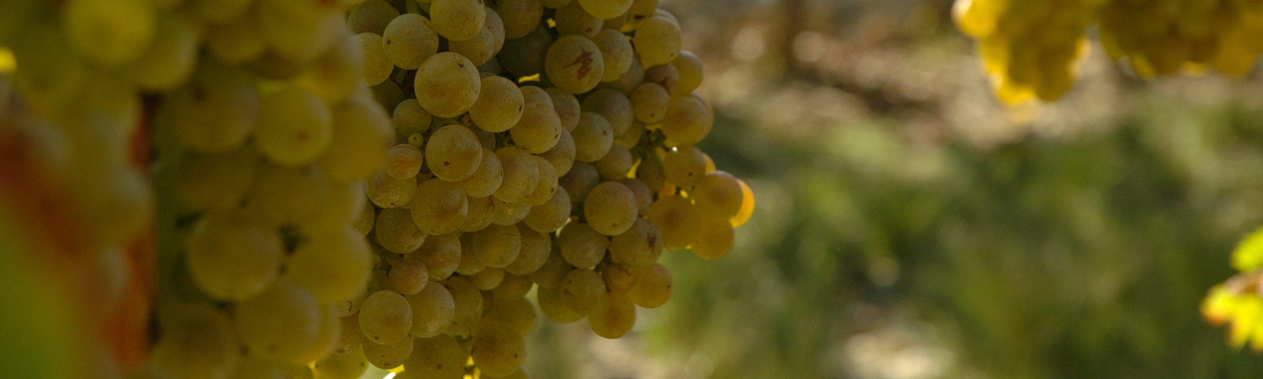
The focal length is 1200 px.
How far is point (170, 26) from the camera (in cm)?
17.1
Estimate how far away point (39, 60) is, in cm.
16.9
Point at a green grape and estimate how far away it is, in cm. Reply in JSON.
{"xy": [232, 255], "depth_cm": 18.2}
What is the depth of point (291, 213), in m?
0.192
